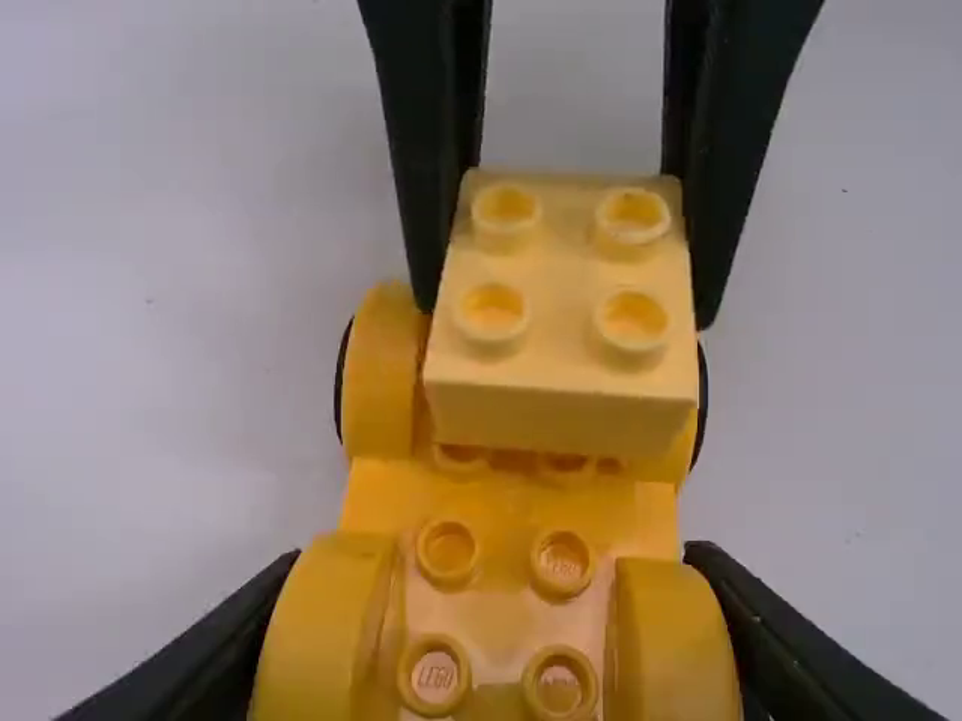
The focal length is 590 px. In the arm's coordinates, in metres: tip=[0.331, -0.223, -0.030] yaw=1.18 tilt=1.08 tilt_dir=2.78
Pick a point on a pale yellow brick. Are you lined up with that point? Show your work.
Pale yellow brick: at (564, 277)
Where the gripper would land, going straight down: (496, 578)
Error right in the image ≈ 0.012 m
Error up in the image ≈ 0.026 m
Image right, in the arm's axes = (cos(yaw), sin(yaw)) = (cos(1.18), sin(1.18)) = (0.381, 0.925)
Image up, in the arm's axes = (-sin(yaw), cos(yaw)) = (-0.925, 0.381)
Move = error right · image right + error up · image up = 0.012 · (0.381, 0.925) + 0.026 · (-0.925, 0.381) = (-0.019, 0.021) m
Goal = tip + move = (0.331, -0.223) + (-0.019, 0.021) = (0.312, -0.202) m
Length of the move = √((-0.019)² + 0.021²) = 0.028 m
Lined up (within 0.02 m)? 0.028 ≥ 0.02, so no
